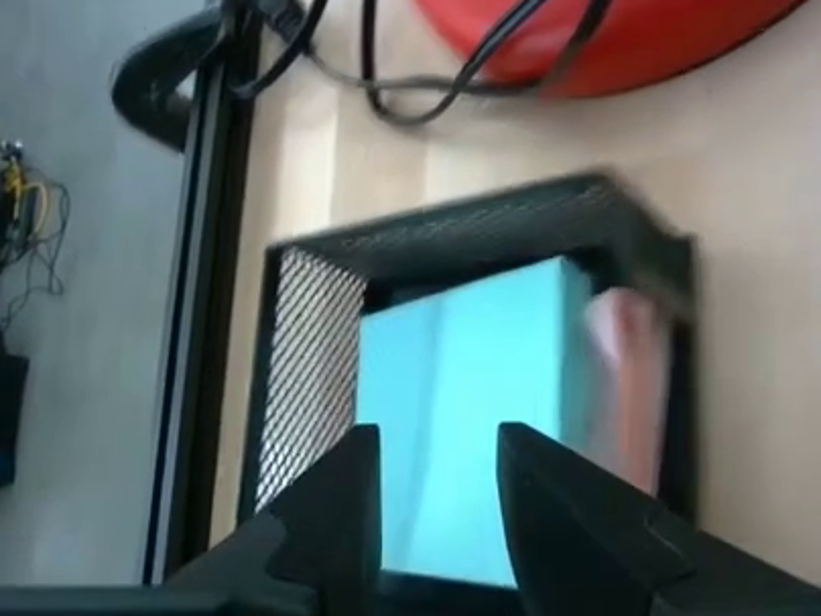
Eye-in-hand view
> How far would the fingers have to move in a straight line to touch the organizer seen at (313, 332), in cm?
9.9
